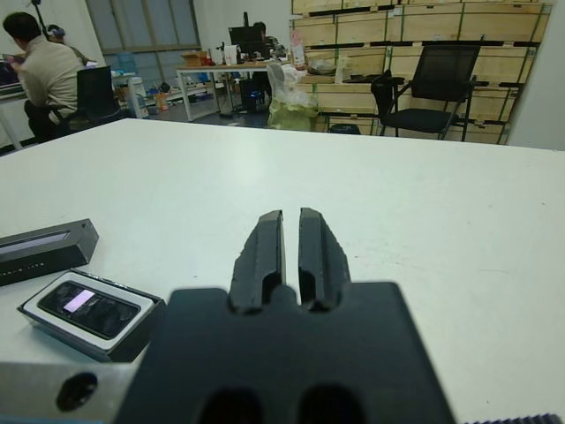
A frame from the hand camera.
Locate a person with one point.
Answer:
(40, 66)
